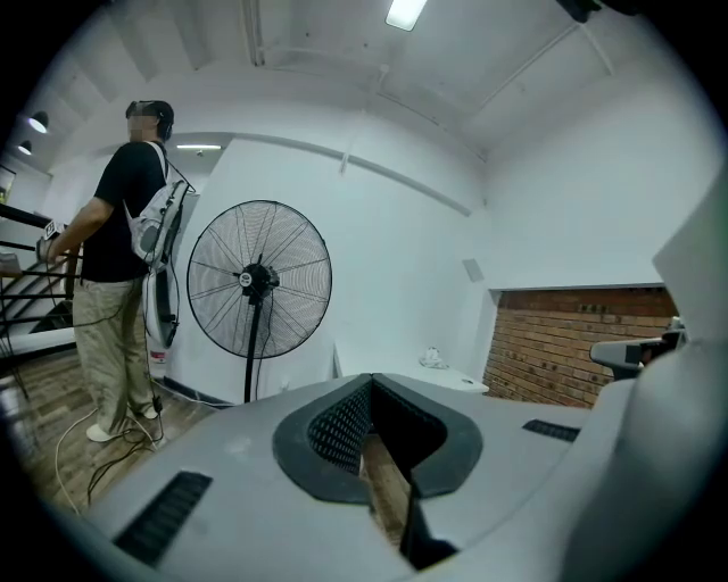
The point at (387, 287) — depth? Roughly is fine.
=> 120 centimeters, roughly.
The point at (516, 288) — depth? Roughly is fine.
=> 101 centimeters, roughly.
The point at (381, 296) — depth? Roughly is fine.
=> 119 centimeters, roughly.
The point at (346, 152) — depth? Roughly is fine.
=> 108 centimeters, roughly.
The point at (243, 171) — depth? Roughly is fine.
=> 94 centimeters, roughly.
